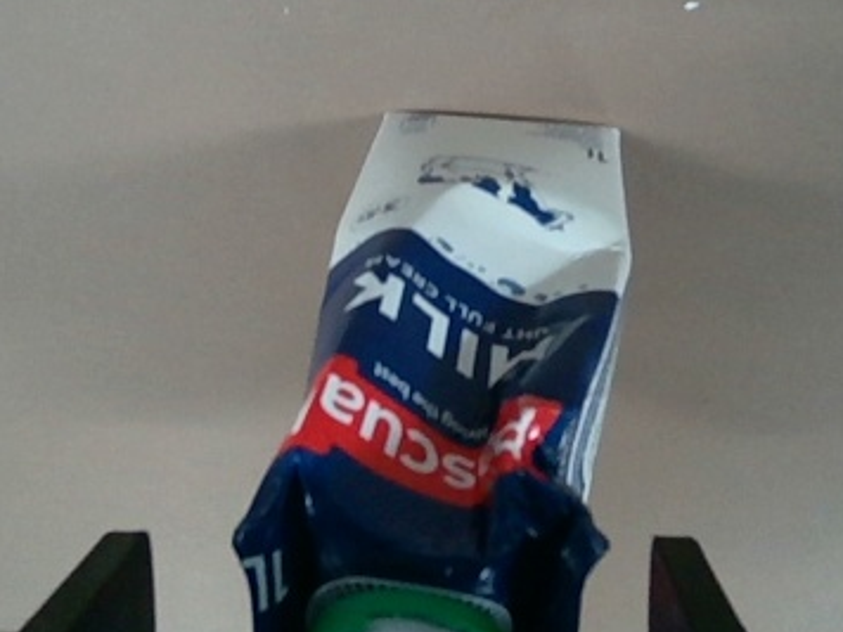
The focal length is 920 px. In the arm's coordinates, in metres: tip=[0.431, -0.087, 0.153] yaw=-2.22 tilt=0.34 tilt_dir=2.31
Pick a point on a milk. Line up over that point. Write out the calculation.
Milk: at (462, 405)
Going straight down, the gripper lands at: (399, 596)
Offset right in the image ~ 0.011 m
Offset up in the image ~ 0.033 m
Image right, in the arm's axes = (cos(yaw), sin(yaw)) = (cos(-2.22), sin(-2.22)) = (-0.605, -0.797)
Image up, in the arm's axes = (-sin(yaw), cos(yaw)) = (0.797, -0.605)
Move = offset right * image right + offset up * image up = 0.011 * (-0.605, -0.797) + 0.033 * (0.797, -0.605) = (0.020, -0.029) m
Goal = tip + move = (0.431, -0.087) + (0.020, -0.029) = (0.451, -0.116) m
Length of the move = sqrt(0.020**2 + (-0.029)**2) = 0.035 m
Already lined up (within 0.02 m)? 0.035 >= 0.02, so no
